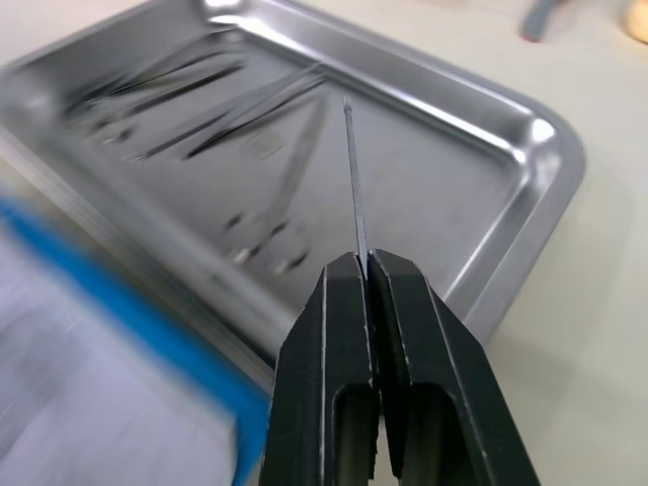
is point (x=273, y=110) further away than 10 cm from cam Yes
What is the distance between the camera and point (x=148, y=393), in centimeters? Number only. 13.8
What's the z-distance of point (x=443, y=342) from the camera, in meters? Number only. 0.062
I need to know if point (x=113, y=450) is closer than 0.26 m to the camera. Yes
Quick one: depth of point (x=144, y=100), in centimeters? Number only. 25.2
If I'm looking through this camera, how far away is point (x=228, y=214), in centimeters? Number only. 20.1
